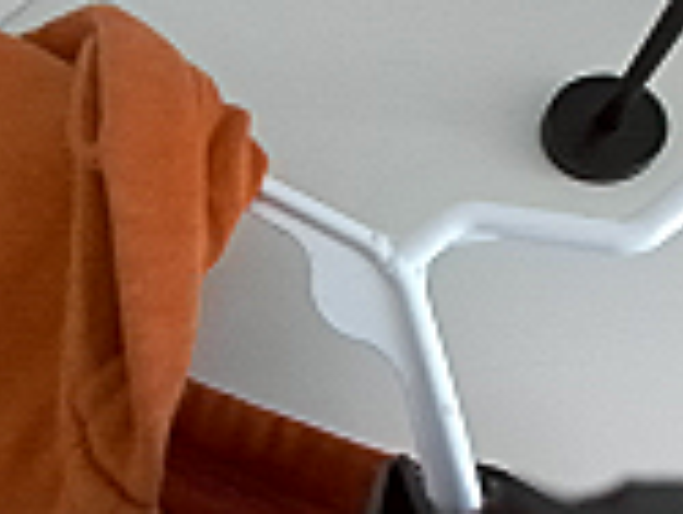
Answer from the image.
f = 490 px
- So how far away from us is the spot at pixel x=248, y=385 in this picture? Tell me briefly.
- The z-distance from the camera to the spot at pixel x=248, y=385 is 21.1 cm.
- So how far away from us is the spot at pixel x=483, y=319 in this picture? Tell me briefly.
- The z-distance from the camera to the spot at pixel x=483, y=319 is 20.4 cm.
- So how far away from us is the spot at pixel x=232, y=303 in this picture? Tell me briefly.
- The z-distance from the camera to the spot at pixel x=232, y=303 is 22.1 cm.
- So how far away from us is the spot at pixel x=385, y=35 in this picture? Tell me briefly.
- The z-distance from the camera to the spot at pixel x=385, y=35 is 24.7 cm.
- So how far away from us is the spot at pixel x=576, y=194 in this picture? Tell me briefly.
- The z-distance from the camera to the spot at pixel x=576, y=194 is 21.3 cm.
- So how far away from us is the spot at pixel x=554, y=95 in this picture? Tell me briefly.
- The z-distance from the camera to the spot at pixel x=554, y=95 is 22.1 cm.
